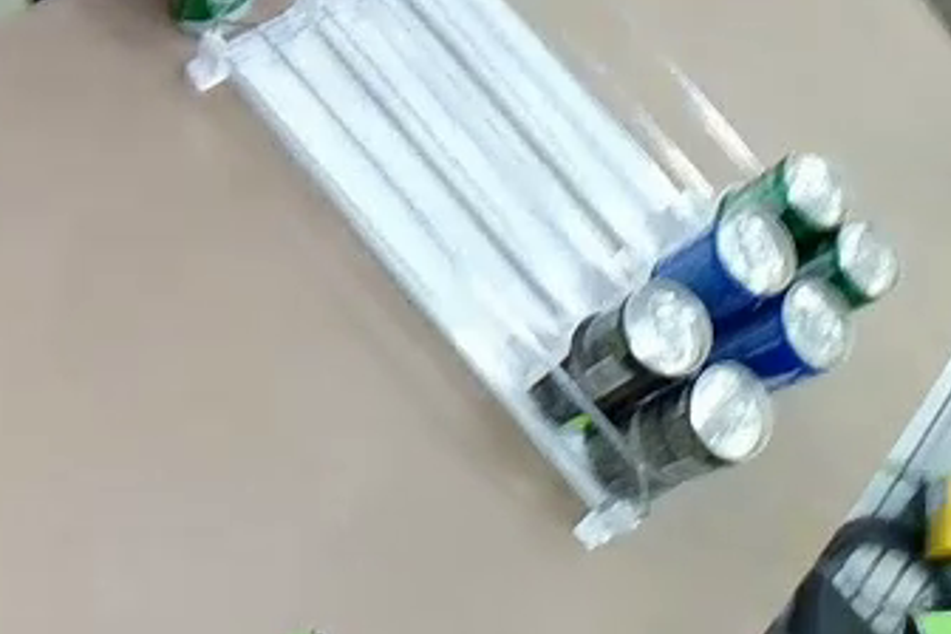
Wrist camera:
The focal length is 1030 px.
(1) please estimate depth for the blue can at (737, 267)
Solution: 53.7 cm from the camera.
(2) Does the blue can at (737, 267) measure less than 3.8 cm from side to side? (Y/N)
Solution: N.
